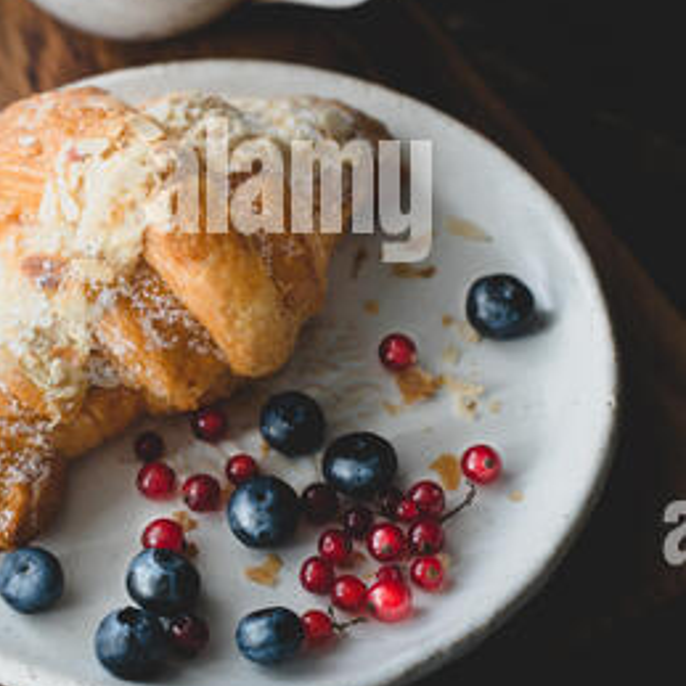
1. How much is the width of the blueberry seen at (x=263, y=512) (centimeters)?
1.7 centimeters
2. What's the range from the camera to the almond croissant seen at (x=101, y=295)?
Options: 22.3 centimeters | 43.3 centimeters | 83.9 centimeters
43.3 centimeters
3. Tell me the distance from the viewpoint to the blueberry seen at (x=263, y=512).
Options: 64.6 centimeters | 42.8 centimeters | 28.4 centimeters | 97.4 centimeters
42.8 centimeters
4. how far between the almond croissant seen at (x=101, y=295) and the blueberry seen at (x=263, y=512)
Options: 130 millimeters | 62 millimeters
62 millimeters
